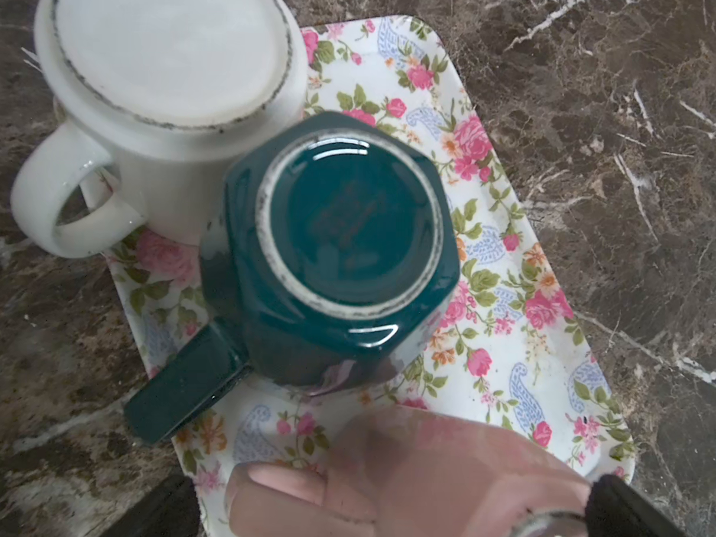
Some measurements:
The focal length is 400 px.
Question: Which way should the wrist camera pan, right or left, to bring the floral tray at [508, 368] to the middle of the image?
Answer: Right.

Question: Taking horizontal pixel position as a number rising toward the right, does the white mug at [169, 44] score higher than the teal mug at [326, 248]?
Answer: No.

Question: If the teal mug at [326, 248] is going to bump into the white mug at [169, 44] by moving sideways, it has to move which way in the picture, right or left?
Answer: Left.

